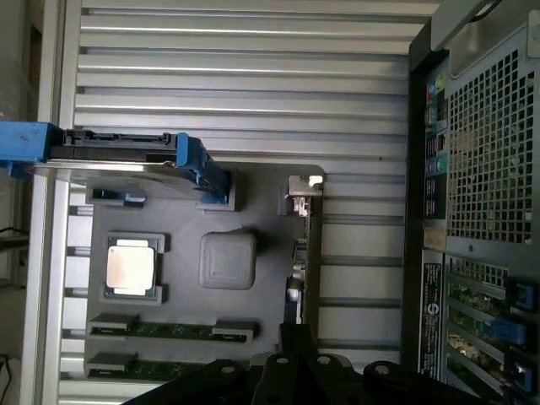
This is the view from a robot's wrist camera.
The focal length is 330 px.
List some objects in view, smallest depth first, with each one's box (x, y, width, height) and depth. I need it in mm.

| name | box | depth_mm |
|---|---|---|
| green RAM module | [90, 321, 158, 22] | 296 |
| computer processor chip | [106, 246, 49, 49] | 299 |
| green RAM module | [89, 360, 113, 21] | 299 |

